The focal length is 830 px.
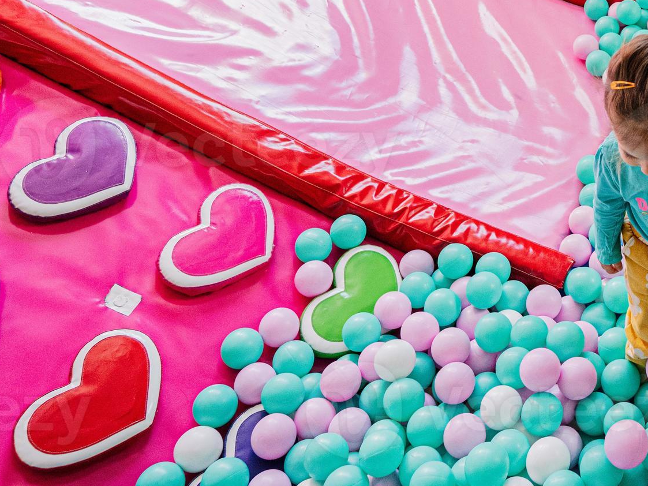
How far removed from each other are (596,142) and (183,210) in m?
1.10

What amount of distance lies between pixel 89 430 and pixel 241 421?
0.28 m

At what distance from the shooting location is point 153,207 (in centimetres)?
192

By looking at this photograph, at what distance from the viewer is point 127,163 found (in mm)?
1914

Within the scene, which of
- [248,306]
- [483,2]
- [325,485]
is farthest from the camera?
[483,2]

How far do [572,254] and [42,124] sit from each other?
1.26 metres

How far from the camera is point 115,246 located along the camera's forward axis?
6.06 feet

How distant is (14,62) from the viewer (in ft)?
6.67

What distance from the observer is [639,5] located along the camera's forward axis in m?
2.35

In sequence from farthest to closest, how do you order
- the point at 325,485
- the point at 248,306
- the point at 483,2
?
the point at 483,2 > the point at 248,306 > the point at 325,485

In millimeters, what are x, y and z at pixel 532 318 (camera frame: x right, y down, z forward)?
(439, 157, 1702)

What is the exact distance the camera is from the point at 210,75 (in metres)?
2.11

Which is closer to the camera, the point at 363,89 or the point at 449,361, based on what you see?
the point at 449,361

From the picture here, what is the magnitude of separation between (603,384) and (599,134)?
851 mm

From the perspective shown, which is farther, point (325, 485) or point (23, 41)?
point (23, 41)

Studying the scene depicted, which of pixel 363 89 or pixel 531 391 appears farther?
pixel 363 89

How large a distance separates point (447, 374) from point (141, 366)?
1.98 ft

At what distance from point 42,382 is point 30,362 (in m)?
0.05

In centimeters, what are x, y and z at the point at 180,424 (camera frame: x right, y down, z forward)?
(-27, 35, 172)

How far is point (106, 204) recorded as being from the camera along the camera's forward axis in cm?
188

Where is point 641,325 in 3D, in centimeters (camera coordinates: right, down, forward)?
(60, 16, 151)

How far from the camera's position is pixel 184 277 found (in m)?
1.81

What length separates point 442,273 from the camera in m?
1.89
